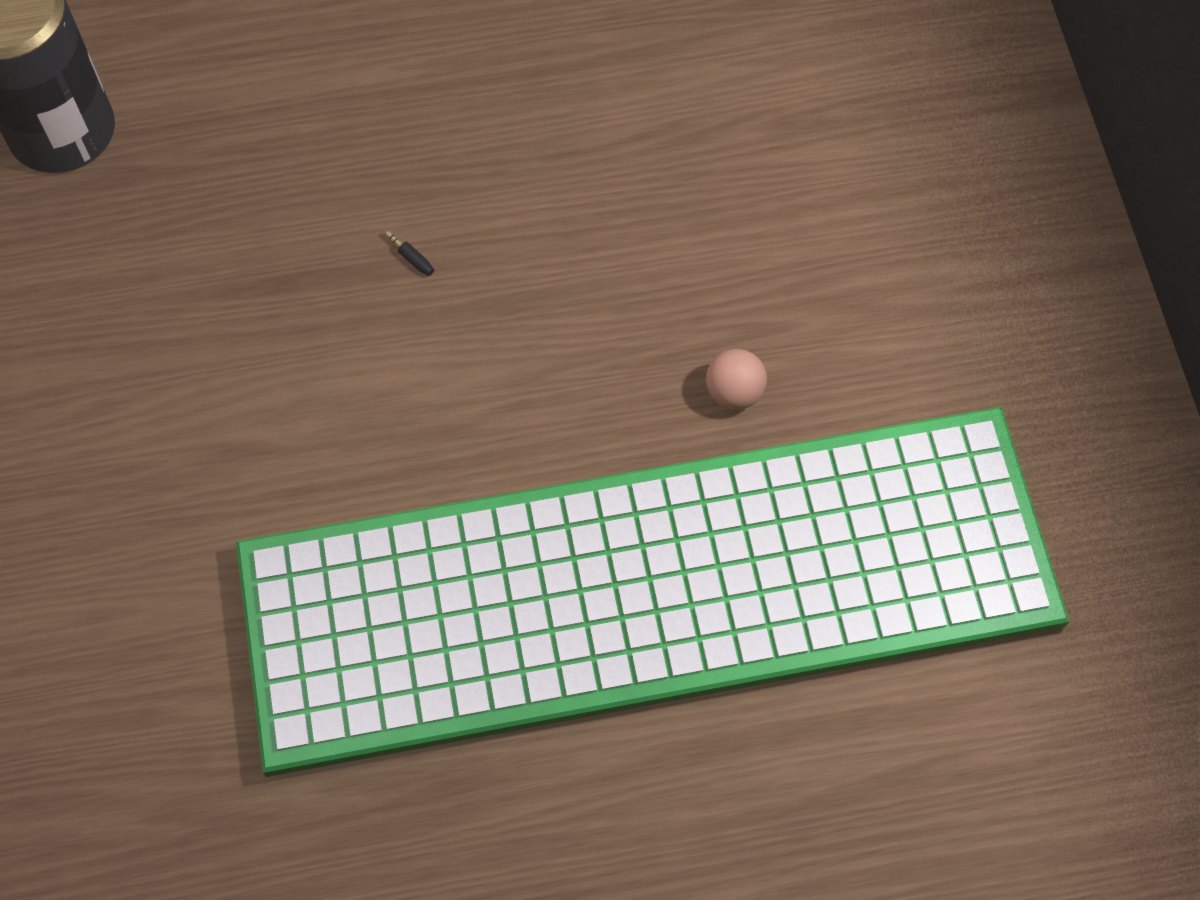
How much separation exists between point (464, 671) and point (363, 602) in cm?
6.8

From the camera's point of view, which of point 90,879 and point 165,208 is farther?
point 165,208

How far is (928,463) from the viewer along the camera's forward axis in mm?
968

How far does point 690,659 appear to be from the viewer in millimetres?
919

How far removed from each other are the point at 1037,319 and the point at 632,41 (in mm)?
308

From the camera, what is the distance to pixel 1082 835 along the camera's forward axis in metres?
0.899

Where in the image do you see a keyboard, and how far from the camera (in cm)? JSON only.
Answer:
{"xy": [640, 589], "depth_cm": 93.4}

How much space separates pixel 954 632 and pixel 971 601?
0.064 feet

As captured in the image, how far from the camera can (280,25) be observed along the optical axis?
110.3 cm

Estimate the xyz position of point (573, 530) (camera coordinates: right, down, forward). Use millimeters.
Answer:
(-14, 44, 948)

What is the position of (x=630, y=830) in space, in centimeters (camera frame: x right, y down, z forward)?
(1.6, 19.7, 89.9)

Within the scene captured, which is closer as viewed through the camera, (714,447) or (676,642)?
(676,642)

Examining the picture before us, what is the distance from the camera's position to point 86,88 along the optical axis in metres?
1.011

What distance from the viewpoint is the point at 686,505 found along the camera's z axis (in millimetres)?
957

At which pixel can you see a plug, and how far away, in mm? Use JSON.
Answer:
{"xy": [412, 255], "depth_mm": 1026}

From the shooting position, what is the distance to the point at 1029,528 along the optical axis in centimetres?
95.3

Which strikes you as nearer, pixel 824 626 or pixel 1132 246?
pixel 824 626

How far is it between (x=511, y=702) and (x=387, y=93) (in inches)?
15.89

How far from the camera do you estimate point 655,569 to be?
0.939 meters
